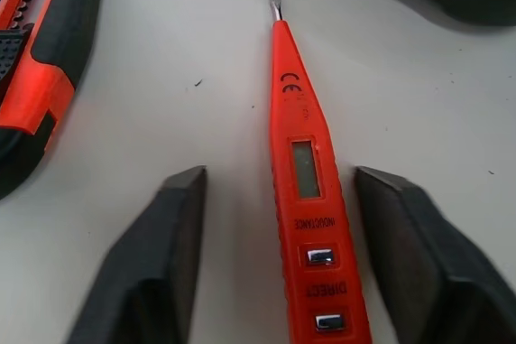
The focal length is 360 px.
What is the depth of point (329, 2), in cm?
12.1
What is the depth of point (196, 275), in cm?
8.7
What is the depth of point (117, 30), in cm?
12.2
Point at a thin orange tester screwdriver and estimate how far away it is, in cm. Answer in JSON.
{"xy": [327, 308], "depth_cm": 7.5}
